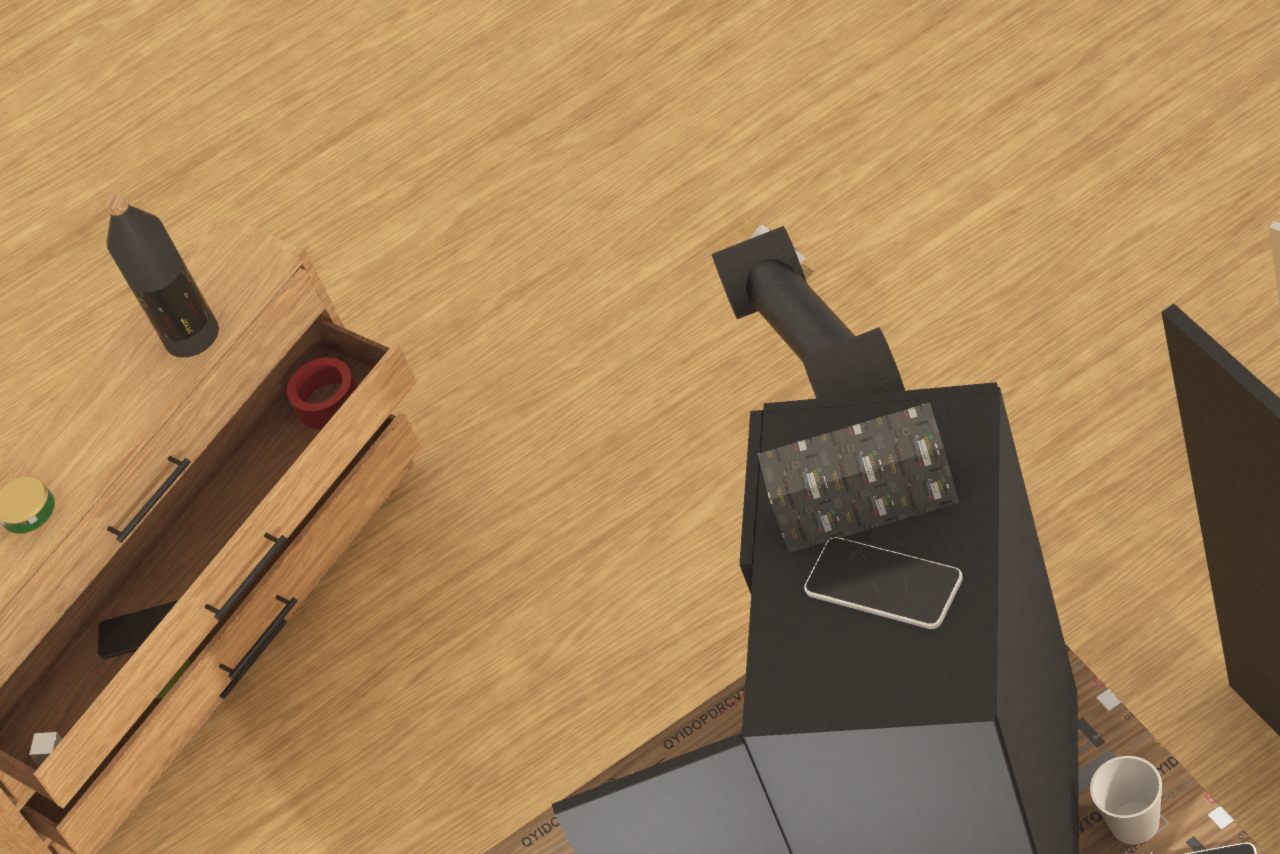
<question>Estimate depth: the point at (564,358). Report lengths in m.</question>
<answer>5.19 m.</answer>
<question>Estimate depth: the cup at pixel (1128,798). Report lengths in m.</question>
<answer>3.54 m.</answer>
<question>Estimate depth: the box at pixel (858,478). Report lengths in m.</question>
<answer>3.06 m.</answer>
